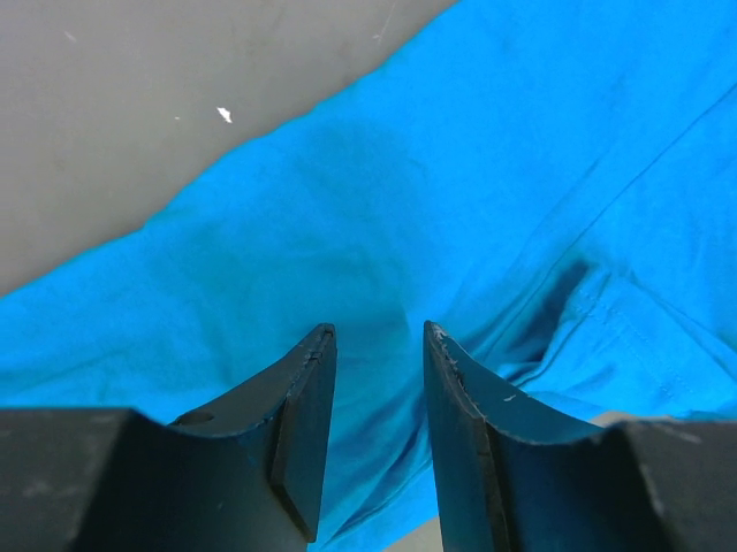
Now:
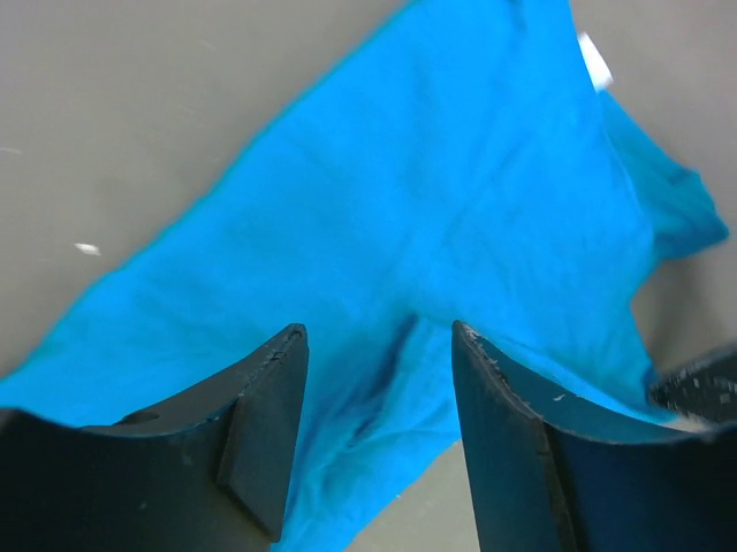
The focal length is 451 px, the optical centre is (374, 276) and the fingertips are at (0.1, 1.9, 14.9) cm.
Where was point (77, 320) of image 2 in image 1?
[207, 185]
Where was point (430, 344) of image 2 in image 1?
[606, 296]
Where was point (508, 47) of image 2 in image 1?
out of view
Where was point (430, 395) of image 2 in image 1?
[596, 353]
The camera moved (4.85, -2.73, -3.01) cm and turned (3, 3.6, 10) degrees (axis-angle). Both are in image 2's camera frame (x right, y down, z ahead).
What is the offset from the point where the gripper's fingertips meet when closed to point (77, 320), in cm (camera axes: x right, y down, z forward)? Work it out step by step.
Same point in image 1: (207, 185)
Lens distortion: small
Corrected for the turn = (207, 185) rotated by (-3, -3.6, -10) degrees = (164, 240)
Parallax in x = 164 - 77 = 87 px
Pixels from centre = 164 - 374 = -210 px
Depth = (focal length * move right - pixels from centre * move ahead) / parallax = (451 * 4.85 - (-210) * (-3.01)) / 87 = (2187.35 - 632.1) / 87 = 1555.25 / 87 = 17.9 cm
Right of the camera = (x - centre x) * depth / focal length = (77 - 374) * 17.9 / 451 = -11.8 cm
Down from the camera = (y - centre y) * depth / focal length = (320 - 276) * 17.9 / 451 = 1.7 cm
From the fingertips = (right, down, depth) - fingertips = (-11.8, 1.7, 17.9) - (0.1, 1.9, 14.9) = (-11.9, -0.2, 3.0) cm
Between the fingers? no
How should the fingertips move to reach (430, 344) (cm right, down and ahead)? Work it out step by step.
Same point in image 1: (606, 296)
Lens distortion: small
Corrected for the turn = (606, 296) rotated by (-3, -3.6, -10) degrees = (574, 282)
Parallax in x = 574 - 430 = 144 px
Pixels from centre = 574 - 374 = 200 px
Depth = (focal length * move right - pixels from centre * move ahead) / parallax = (451 * 4.85 - 200 * (-3.01)) / 144 = (2187.35 - (-602)) / 144 = 2789.35 / 144 = 19.4 cm
Right of the camera = (x - centre x) * depth / focal length = (430 - 374) * 19.4 / 451 = 2.4 cm
Down from the camera = (y - centre y) * depth / focal length = (344 - 276) * 19.4 / 451 = 2.9 cm
From the fingertips = (right, down, depth) - fingertips = (2.4, 2.9, 19.4) - (0.1, 1.9, 14.9) = (2.3, 1.0, 4.5) cm
Between the fingers? no
